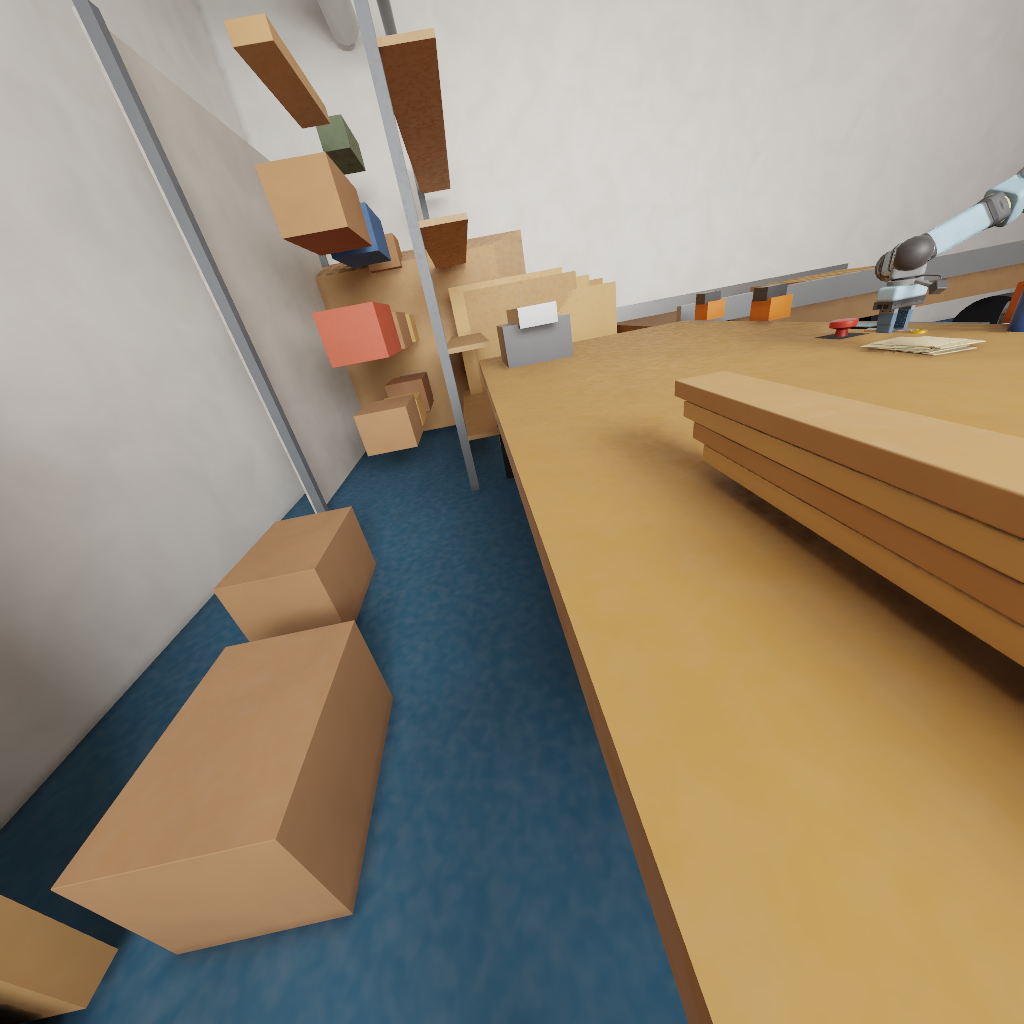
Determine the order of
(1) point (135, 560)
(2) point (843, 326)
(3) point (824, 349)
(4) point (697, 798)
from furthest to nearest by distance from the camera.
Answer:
(1) point (135, 560)
(2) point (843, 326)
(3) point (824, 349)
(4) point (697, 798)

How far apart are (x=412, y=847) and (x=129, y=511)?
193.8cm

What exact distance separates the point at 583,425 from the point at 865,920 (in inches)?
32.52

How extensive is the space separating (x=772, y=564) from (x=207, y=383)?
316.0 cm

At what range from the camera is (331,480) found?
306.8 centimetres

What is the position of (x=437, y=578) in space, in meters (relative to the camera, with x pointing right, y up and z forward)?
(-0.382, -0.341, 1.901)

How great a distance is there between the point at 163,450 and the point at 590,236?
4.599 meters

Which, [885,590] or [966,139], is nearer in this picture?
[885,590]

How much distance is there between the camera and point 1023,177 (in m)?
1.147

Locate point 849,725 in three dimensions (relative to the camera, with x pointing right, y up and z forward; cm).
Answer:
(22.0, -13.9, 24.3)

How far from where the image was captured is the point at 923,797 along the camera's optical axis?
0.206 m

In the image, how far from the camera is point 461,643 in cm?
149.4

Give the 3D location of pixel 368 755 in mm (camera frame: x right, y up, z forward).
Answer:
(-411, -697, 1063)

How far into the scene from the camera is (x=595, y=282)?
362.5 centimetres

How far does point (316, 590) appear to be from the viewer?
149.7 centimetres

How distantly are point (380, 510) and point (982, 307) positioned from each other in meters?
5.348

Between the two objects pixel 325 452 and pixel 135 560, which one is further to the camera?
pixel 325 452

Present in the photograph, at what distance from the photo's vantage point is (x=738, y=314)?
2.709m

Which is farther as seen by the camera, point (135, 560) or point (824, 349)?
point (135, 560)

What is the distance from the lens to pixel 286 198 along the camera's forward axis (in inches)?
74.07

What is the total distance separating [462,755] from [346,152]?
13.098ft

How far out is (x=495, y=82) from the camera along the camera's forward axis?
3.625 m

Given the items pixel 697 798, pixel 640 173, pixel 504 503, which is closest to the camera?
pixel 697 798
